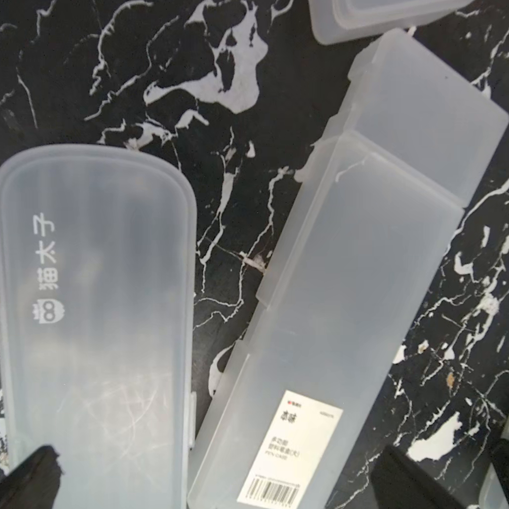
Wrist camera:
How far away does the barcode label at 290,452 sit from the point where this was shot? Roughly is fine.
=> 0.15m
In the hand cam, gripper up or down to aim squarely at the owl logo at 50,311?
=> Up
Right or left: which way to slide the gripper toward the owl logo at 50,311?
=> Left
How much lateral travel brings the tool tip in line with the barcode label at 290,452? Roughly is fine.
=> Right: 0.03m
